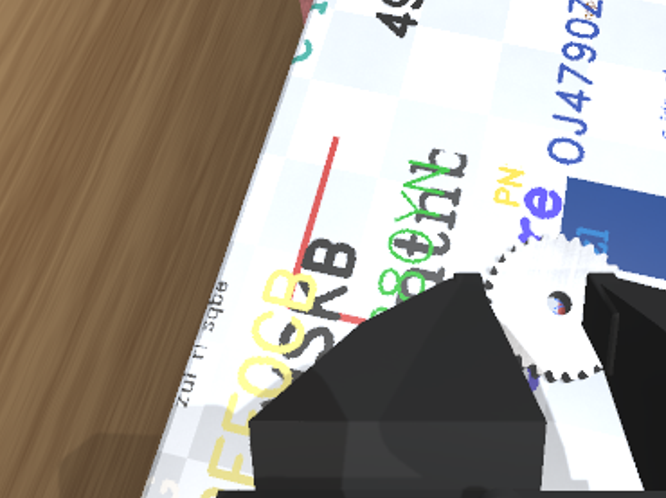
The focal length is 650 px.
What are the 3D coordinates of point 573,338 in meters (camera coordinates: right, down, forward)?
(0.072, 0.027, 0.189)

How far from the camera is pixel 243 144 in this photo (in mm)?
813

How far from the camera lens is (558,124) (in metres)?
0.221

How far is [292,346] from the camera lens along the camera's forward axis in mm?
204

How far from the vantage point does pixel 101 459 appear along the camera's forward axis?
25.01 inches

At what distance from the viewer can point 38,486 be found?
0.535 m

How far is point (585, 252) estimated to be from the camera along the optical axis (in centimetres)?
19.7

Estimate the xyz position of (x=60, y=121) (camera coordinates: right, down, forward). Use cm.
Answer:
(-17.6, -8.4, 43.7)

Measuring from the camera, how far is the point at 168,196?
63.2 cm

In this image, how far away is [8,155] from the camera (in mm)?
397

